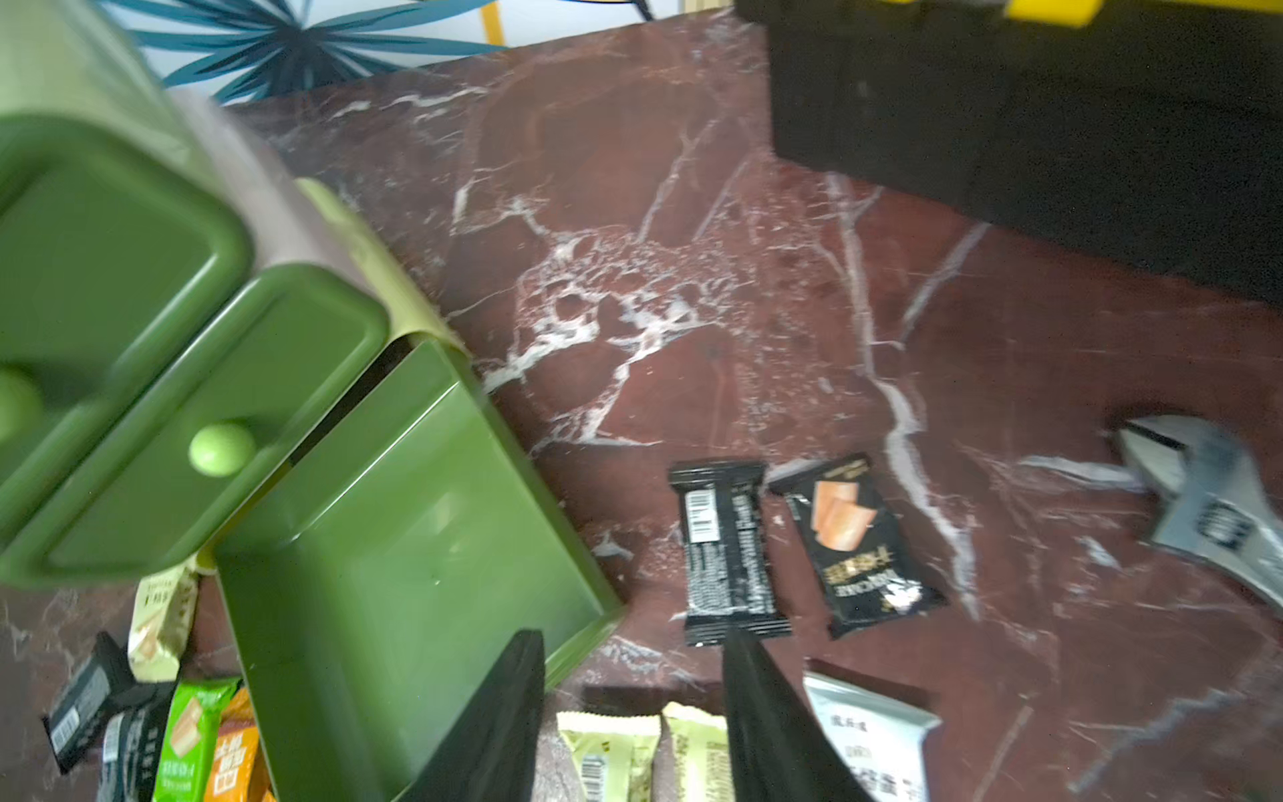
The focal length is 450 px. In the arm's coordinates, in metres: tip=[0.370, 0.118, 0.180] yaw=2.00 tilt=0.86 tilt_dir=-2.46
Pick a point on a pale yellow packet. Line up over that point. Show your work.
Pale yellow packet: at (612, 744)
Spot straight below the gripper: (714, 609)
Gap right in the image ~ -0.053 m
Gap up in the image ~ -0.059 m
Image right, in the arm's axes = (cos(yaw), sin(yaw)) = (cos(2.00), sin(2.00)) = (-0.416, 0.909)
Image up, in the arm's axes = (-sin(yaw), cos(yaw)) = (-0.909, -0.416)
Move = gap right * image right + gap up * image up = -0.053 * (-0.416, 0.909) + (-0.059) * (-0.909, -0.416) = (0.076, -0.024) m
Target = tip + move = (0.370, 0.118) + (0.076, -0.024) = (0.446, 0.094) m
Length of the move = sqrt(0.076**2 + (-0.024)**2) = 0.080 m
Lined up before moving (within 0.02 m)? 0.080 >= 0.02, so no
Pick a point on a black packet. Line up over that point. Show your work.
Black packet: at (871, 583)
Spot straight below the gripper: (714, 609)
Gap right in the image ~ 0.075 m
Gap up in the image ~ 0.012 m
Image right, in the arm's axes = (cos(yaw), sin(yaw)) = (cos(2.00), sin(2.00)) = (-0.416, 0.909)
Image up, in the arm's axes = (-sin(yaw), cos(yaw)) = (-0.909, -0.416)
Move = gap right * image right + gap up * image up = 0.075 * (-0.416, 0.909) + 0.012 * (-0.909, -0.416) = (-0.042, 0.063) m
Target = tip + move = (0.370, 0.118) + (-0.042, 0.063) = (0.328, 0.181) m
Length of the move = sqrt((-0.042)**2 + 0.063**2) = 0.076 m
Lined up before moving (within 0.02 m)? 0.076 >= 0.02, so no
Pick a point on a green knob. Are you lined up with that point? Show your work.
Green knob: at (220, 452)
Spot straight below the gripper: (714, 609)
Gap right in the image ~ -0.225 m
Gap up in the image ~ 0.066 m
Image right, in the arm's axes = (cos(yaw), sin(yaw)) = (cos(2.00), sin(2.00)) = (-0.416, 0.909)
Image up, in the arm's axes = (-sin(yaw), cos(yaw)) = (-0.909, -0.416)
Move = gap right * image right + gap up * image up = -0.225 * (-0.416, 0.909) + 0.066 * (-0.909, -0.416) = (0.034, -0.232) m
Target = tip + move = (0.370, 0.118) + (0.034, -0.232) = (0.404, -0.114) m
Length of the move = sqrt(0.034**2 + (-0.232)**2) = 0.234 m
Lined up (within 0.02 m)? 0.234 >= 0.02, so no
